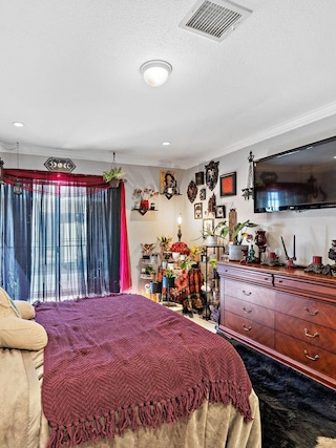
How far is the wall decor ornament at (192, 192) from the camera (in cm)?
512.1
